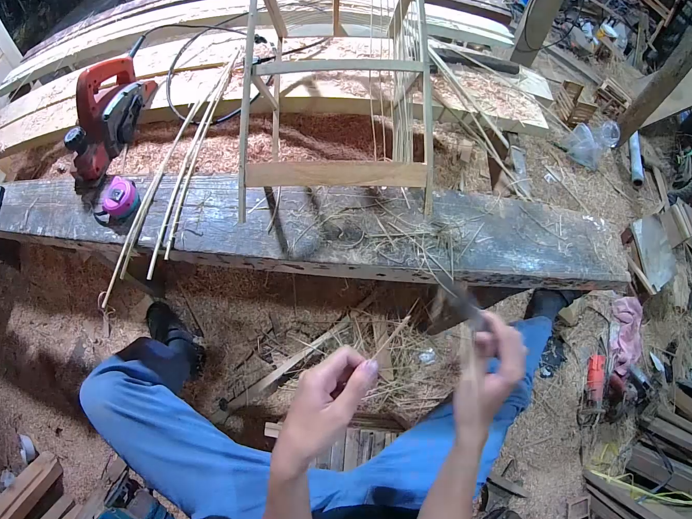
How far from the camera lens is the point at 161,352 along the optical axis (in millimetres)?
629

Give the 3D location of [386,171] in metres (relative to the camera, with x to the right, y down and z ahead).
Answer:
(0.045, -0.095, 0.336)

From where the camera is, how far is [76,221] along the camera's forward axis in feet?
1.285

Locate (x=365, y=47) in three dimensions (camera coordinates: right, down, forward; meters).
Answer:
(0.042, -0.442, 0.556)

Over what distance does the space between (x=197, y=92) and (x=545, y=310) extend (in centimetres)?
110.8

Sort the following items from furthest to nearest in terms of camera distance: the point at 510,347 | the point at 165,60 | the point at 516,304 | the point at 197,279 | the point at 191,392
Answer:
1. the point at 516,304
2. the point at 197,279
3. the point at 191,392
4. the point at 165,60
5. the point at 510,347

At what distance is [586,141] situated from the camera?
1.060 metres

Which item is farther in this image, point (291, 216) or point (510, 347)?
point (291, 216)

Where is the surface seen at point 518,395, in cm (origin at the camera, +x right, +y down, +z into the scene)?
(38.1, 30.5, 58.3)

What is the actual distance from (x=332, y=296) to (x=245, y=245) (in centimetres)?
50.0

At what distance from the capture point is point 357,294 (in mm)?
867

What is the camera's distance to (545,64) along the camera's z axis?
152.9 cm

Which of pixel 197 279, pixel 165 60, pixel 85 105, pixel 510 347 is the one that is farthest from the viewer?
pixel 197 279

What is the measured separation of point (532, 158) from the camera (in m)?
1.160

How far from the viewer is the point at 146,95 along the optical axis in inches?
19.17

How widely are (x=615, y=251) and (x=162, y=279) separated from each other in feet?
3.725

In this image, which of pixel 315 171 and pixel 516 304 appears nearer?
pixel 315 171

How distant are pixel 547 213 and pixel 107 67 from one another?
81.1 centimetres

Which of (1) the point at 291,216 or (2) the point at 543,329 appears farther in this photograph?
(2) the point at 543,329

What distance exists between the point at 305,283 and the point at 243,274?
18.1 cm

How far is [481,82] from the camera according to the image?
55.4cm

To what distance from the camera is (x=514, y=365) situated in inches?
11.65

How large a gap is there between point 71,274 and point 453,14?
1529mm
